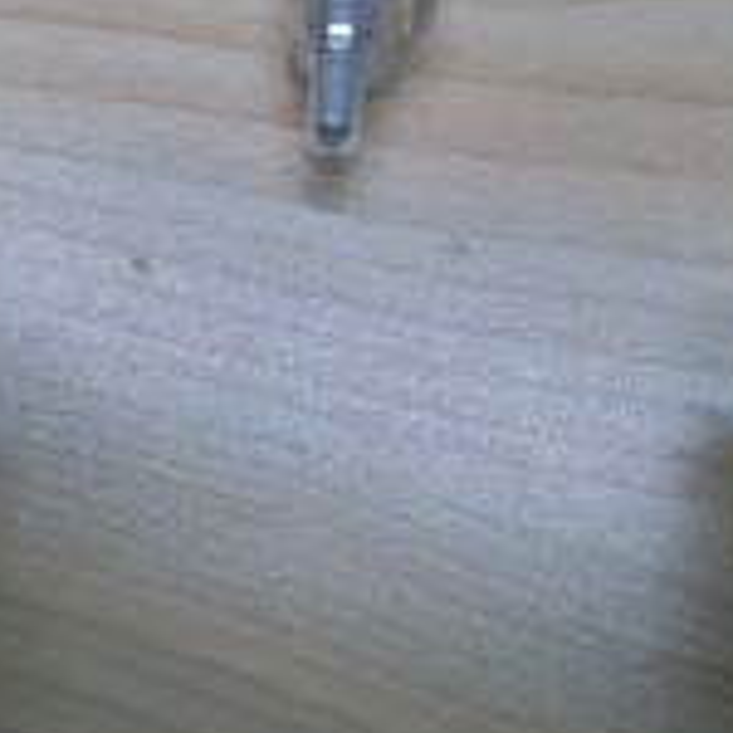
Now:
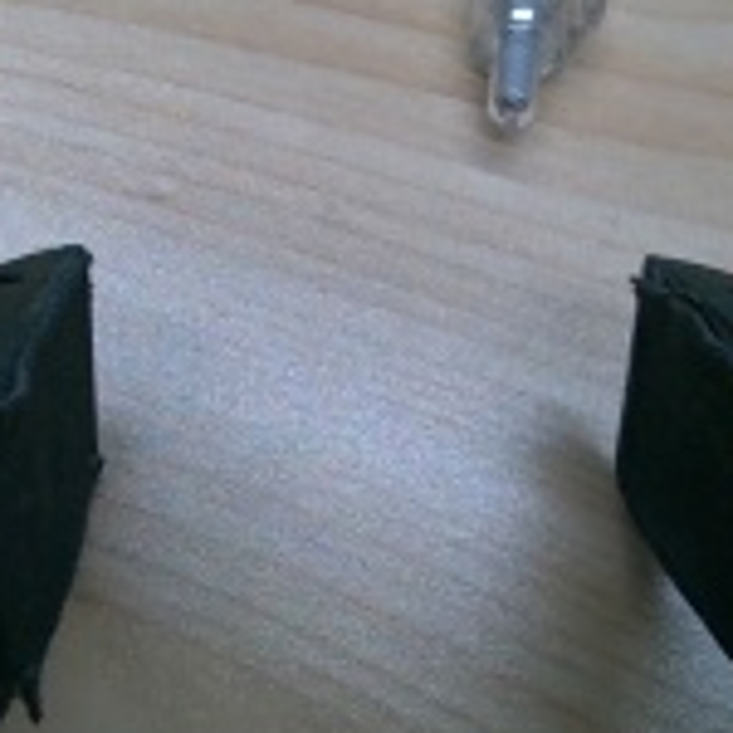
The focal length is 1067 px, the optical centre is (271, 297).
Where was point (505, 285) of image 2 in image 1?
[336, 340]
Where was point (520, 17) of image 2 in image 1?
[338, 32]
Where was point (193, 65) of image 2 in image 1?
out of view
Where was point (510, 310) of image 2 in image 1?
[342, 369]
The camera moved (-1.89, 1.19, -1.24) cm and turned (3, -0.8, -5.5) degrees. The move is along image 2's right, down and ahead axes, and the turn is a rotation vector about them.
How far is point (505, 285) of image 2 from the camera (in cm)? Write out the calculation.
Match in image 1: (336, 340)
Lens distortion: small
With the camera's turn undone = (336, 340) rotated by (-3, 0.8, 5.5) degrees = (344, 403)
Shift in x = 344 − 505 = -161 px
Pixels from centre = 344 − 271 = 73 px
Depth = (focal length × move right − pixels from centre × move ahead) ÷ shift = (1067 × (-1.89) − 73 × (-1.24)) ÷ (-161) = (-2016.63 − (-90.52)) ÷ (-161) = -1926.11 ÷ (-161) = 12.0 cm
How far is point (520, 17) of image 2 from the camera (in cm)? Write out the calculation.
Match in image 1: (338, 32)
Lens distortion: small
With the camera's turn undone = (338, 32) rotated by (-3, 0.8, 5.5) degrees = (374, 98)
Shift in x = 374 − 520 = -146 px
Pixels from centre = 374 − 271 = 103 px
Depth = (focal length × move right − pixels from centre × move ahead) ÷ shift = (1067 × (-1.89) − 103 × (-1.24)) ÷ (-146) = (-2016.63 − (-127.72)) ÷ (-146) = -1888.91 ÷ (-146) = 12.9 cm
